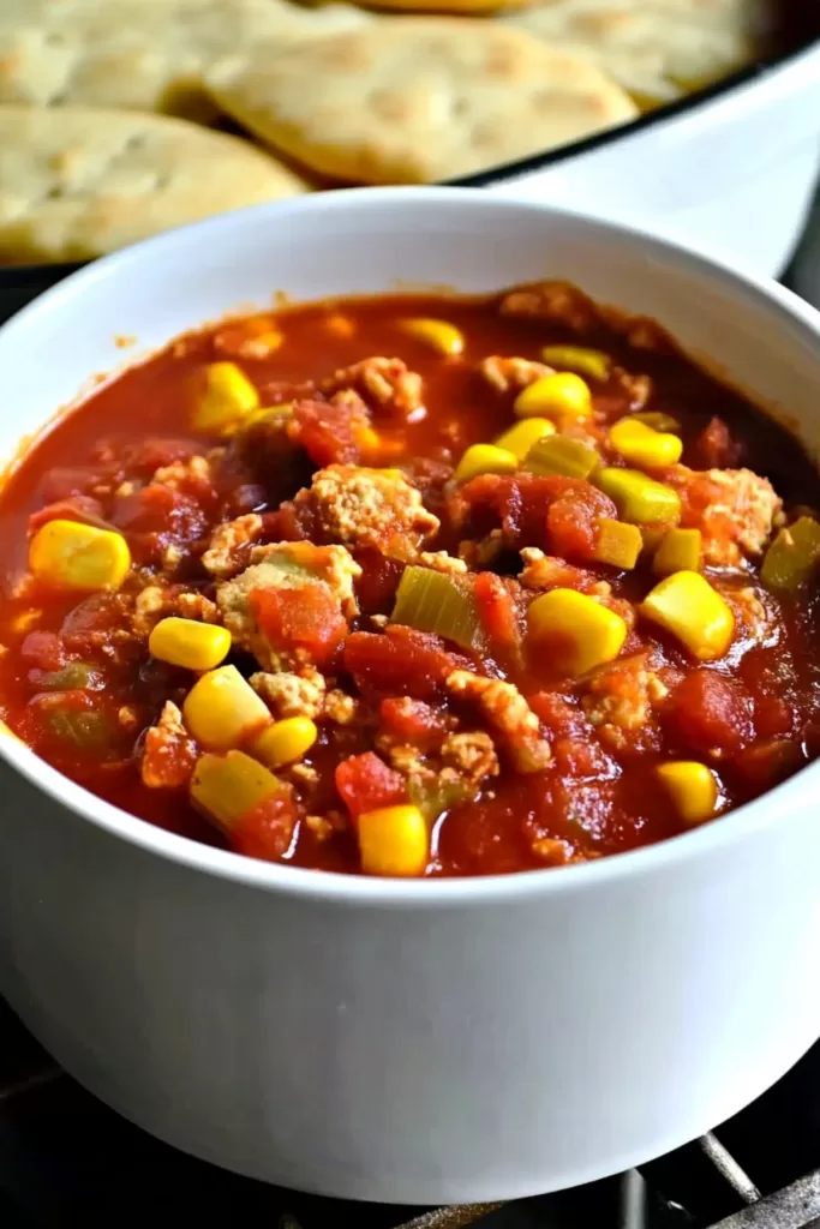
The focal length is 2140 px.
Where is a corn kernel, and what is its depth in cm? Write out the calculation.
Pixel: (79, 556)
Edge pixels: (29, 550), (131, 563)
Size in the image = √((131 − 29)² + (563 − 550)²) = 103 px
True size ≈ 1.3 cm
Distance = focal length × true size ÷ size in the image = 2140 × 1.3 ÷ 103 = 27.0 cm
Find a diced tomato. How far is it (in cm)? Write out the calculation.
Pixel: (537, 510)
Edge pixels: (459, 497), (614, 515)
Size in the image = √((614 − 459)² + (515 − 497)²) = 156 px
True size ≈ 1.9 cm
Distance = focal length × true size ÷ size in the image = 2140 × 1.9 ÷ 156 = 26.1 cm
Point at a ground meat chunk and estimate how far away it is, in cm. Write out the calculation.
Pixel: (369, 509)
Edge pixels: (303, 491), (436, 531)
Size in the image = √((436 − 303)² + (531 − 491)²) = 139 px
True size ≈ 1.7 cm
Distance = focal length × true size ÷ size in the image = 2140 × 1.7 ÷ 139 = 26.2 cm
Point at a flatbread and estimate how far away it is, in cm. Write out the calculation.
Pixel: (417, 99)
Edge pixels: (217, 99), (627, 99)
Size in the image = 627 − 217 = 410 px
True size ≈ 6.8 cm
Distance = focal length × true size ÷ size in the image = 2140 × 6.8 ÷ 410 = 35.5 cm
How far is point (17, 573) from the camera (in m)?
0.27
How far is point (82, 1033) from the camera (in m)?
0.23
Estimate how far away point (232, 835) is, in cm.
23.3
